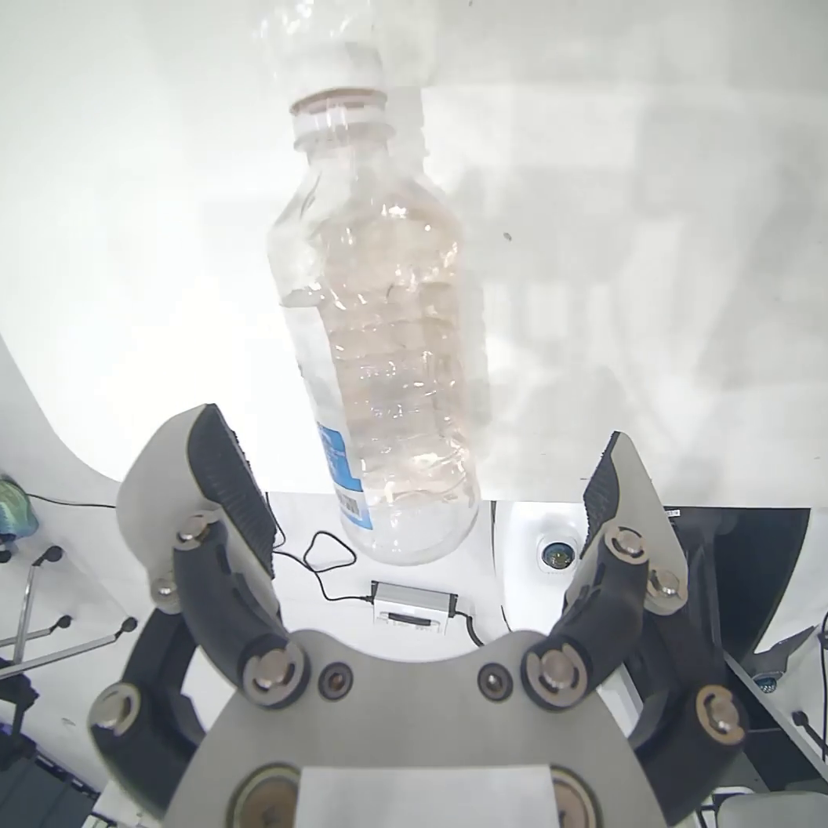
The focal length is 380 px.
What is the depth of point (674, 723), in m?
0.063
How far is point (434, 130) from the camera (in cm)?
13.6
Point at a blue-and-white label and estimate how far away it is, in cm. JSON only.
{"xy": [347, 487], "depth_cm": 14.8}
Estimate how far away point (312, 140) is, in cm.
10.4
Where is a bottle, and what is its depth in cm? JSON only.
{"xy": [364, 245], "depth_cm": 11.9}
